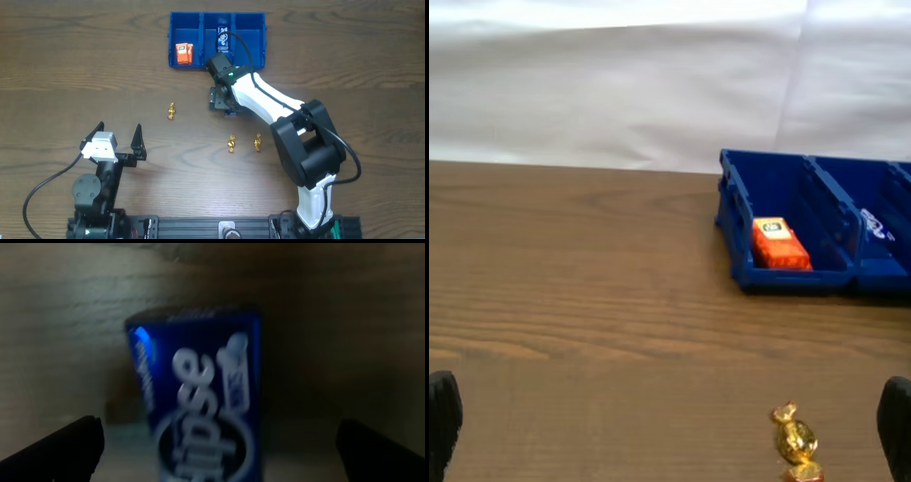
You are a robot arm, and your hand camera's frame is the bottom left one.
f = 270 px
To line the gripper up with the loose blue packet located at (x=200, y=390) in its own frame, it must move 2.4 cm up.
